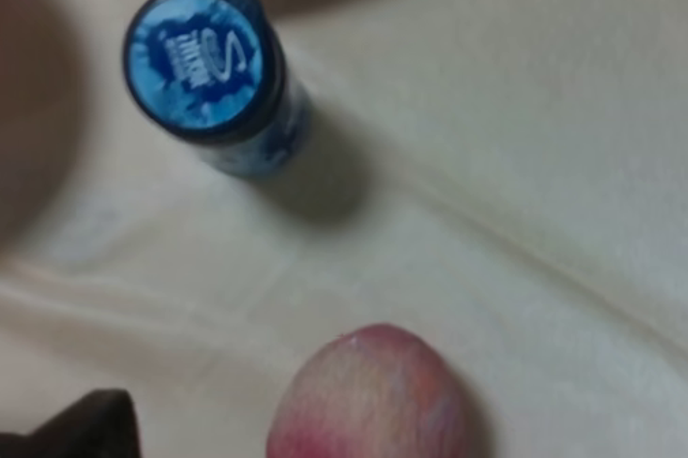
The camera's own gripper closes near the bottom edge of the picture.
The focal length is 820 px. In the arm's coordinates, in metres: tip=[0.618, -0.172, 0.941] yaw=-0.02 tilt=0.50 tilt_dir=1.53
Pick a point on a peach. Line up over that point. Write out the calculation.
Peach: at (369, 430)
Going straight down, the gripper lands at: (436, 373)
Offset right in the image ≈ -0.022 m
Offset up in the image ≈ -0.016 m
Image right, in the arm's axes = (cos(yaw), sin(yaw)) = (cos(-0.02), sin(-0.02)) = (1.000, -0.020)
Image up, in the arm's axes = (-sin(yaw), cos(yaw)) = (0.020, 1.000)
Move = offset right · image right + offset up · image up = -0.022 · (1.000, -0.020) + (-0.016) · (0.020, 1.000) = (-0.022, -0.016) m
New position = tip + move = (0.618, -0.172) + (-0.022, -0.016) = (0.596, -0.188) m
Distance to move = √((-0.022)² + (-0.016)²) = 0.027 m
Lined up already (within 0.02 m)? 0.027 ≥ 0.02, so no
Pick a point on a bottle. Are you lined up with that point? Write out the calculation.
Bottle: at (207, 66)
Going straight down, the gripper lands at: (436, 373)
Offset right in the image ≈ -0.070 m
Offset up in the image ≈ 0.096 m
Image right, in the arm's axes = (cos(yaw), sin(yaw)) = (cos(-0.02), sin(-0.02)) = (1.000, -0.020)
Image up, in the arm's axes = (-sin(yaw), cos(yaw)) = (0.020, 1.000)
Move = offset right · image right + offset up · image up = -0.070 · (1.000, -0.020) + 0.096 · (0.020, 1.000) = (-0.068, 0.097) m
New position = tip + move = (0.618, -0.172) + (-0.068, 0.097) = (0.550, -0.075) m
Distance to move = √((-0.068)² + 0.097²) = 0.118 m
Lined up (within 0.02 m)? 0.118 ≥ 0.02, so no
